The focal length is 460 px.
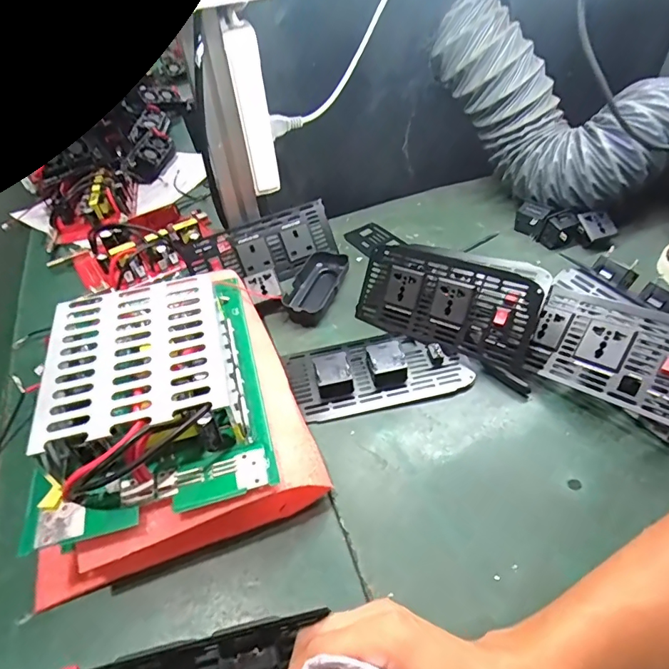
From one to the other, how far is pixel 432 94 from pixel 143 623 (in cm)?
65.5

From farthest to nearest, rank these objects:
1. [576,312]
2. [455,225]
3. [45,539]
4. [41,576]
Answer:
[455,225], [576,312], [41,576], [45,539]

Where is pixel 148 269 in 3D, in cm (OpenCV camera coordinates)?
(-24.8, -8.6, 62.0)

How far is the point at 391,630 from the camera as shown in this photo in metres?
0.25

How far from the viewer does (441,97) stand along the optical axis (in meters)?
0.62

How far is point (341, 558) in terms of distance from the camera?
14.37 inches

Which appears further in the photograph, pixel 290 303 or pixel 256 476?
pixel 290 303

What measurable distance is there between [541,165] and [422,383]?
0.34m

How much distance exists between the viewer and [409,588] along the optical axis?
34.9 centimetres

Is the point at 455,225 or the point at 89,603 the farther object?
the point at 455,225

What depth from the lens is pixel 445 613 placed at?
0.34 meters

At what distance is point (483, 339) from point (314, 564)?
0.26 metres

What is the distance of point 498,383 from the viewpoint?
1.517 ft

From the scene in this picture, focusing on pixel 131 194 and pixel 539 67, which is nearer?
pixel 539 67

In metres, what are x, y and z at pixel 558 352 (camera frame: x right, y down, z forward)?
(0.215, 0.017, 0.444)

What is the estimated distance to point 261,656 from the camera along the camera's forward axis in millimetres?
273

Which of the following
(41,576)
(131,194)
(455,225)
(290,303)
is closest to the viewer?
(41,576)

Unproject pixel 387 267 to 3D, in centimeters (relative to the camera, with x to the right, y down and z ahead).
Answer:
(5.9, -7.5, 51.3)

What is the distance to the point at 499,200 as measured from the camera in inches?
26.52

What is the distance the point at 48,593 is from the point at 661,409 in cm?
50.9

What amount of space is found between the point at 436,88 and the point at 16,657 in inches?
28.17

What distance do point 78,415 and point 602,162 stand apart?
60.4cm

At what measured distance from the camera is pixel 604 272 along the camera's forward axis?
1.626 feet
